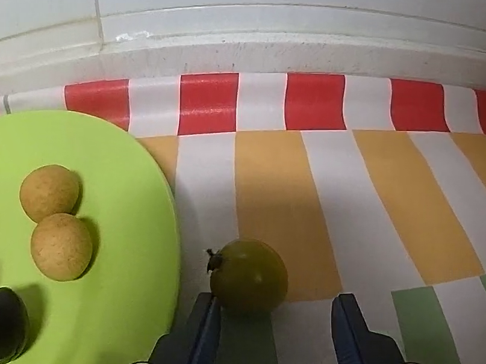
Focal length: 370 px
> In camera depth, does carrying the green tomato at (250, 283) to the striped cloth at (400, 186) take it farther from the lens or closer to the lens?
farther
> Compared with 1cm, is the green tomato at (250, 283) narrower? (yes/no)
No.
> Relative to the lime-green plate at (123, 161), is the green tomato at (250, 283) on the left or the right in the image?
right
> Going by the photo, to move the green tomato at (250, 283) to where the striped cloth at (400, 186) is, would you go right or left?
right
